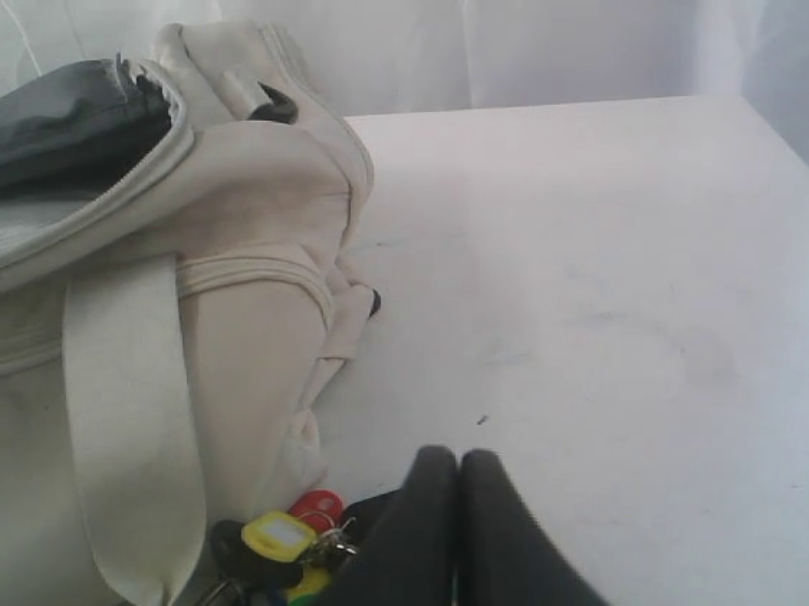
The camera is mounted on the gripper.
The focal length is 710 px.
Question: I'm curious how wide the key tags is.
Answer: 22 millimetres.

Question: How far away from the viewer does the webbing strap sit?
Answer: 248 millimetres.

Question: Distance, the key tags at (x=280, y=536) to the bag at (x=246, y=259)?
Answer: 106 millimetres.

